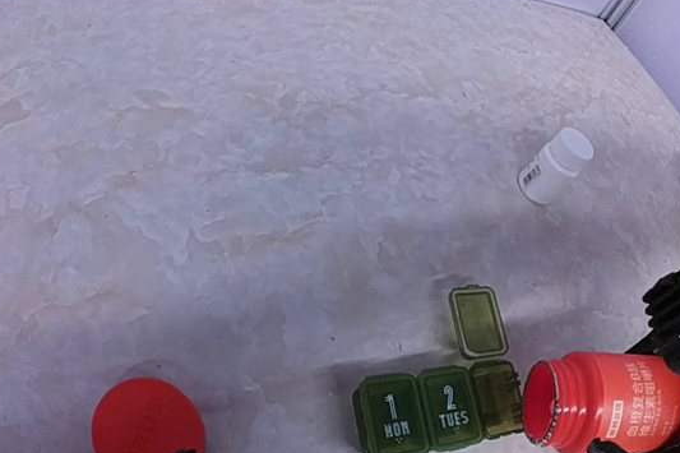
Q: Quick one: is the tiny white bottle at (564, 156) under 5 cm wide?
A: yes
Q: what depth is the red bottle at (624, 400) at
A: 17.4 cm, roughly.
